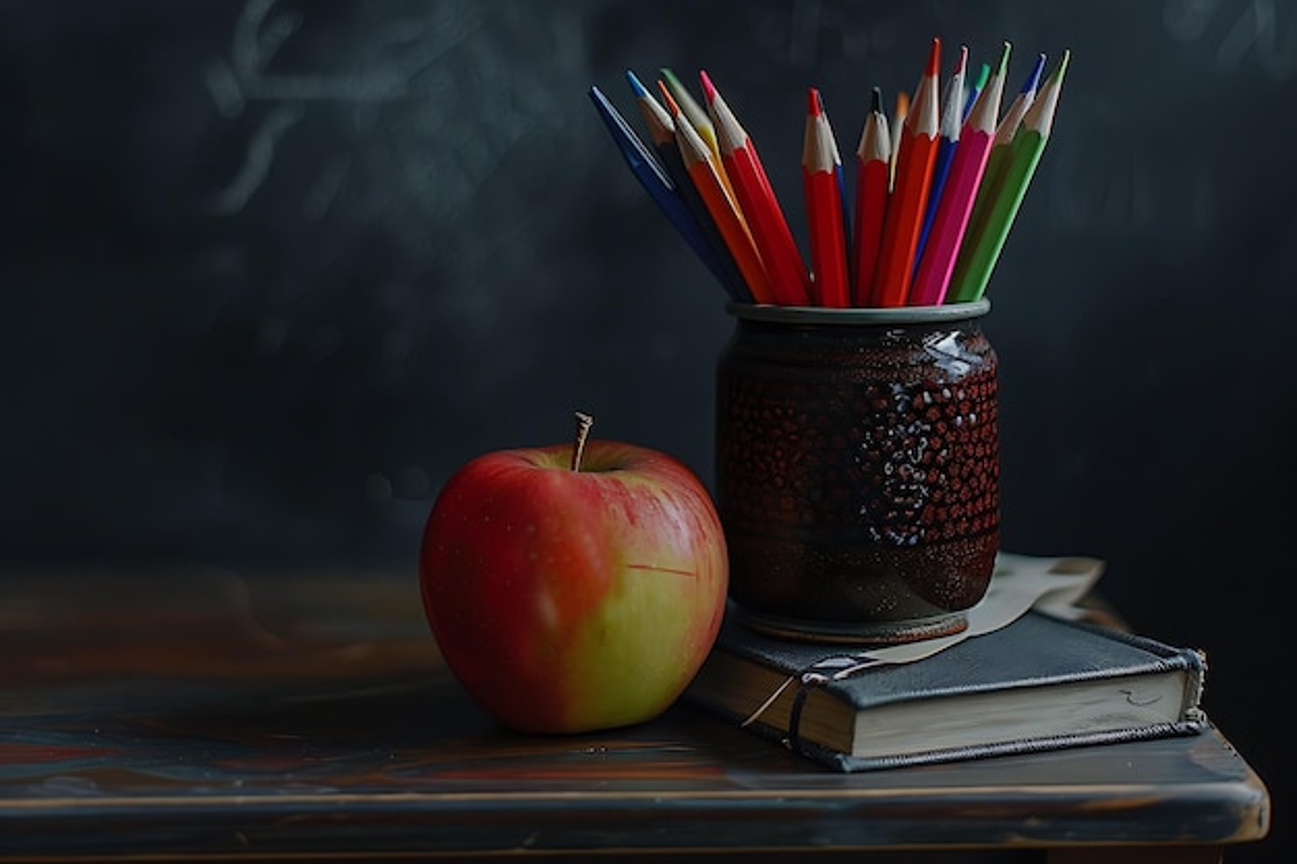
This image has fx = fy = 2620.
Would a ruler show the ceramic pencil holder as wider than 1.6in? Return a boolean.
True

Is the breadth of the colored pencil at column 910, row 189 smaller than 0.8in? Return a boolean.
True

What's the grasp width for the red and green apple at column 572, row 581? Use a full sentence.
A gripper closing on the red and green apple at column 572, row 581 needs an opening of about 3.2in.

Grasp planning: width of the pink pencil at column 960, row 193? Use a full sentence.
Edge to edge, the pink pencil at column 960, row 193 spans 0.3in.

